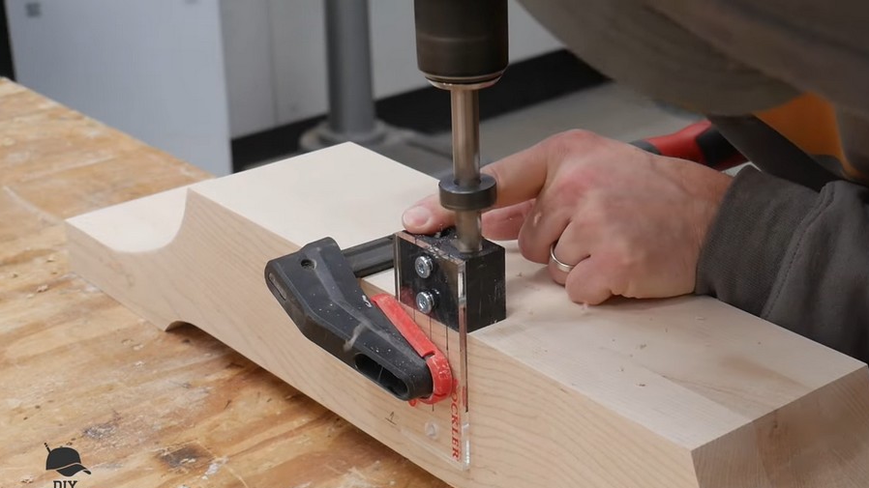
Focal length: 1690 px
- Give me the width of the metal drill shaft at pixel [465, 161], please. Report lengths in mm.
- Around 10mm across.
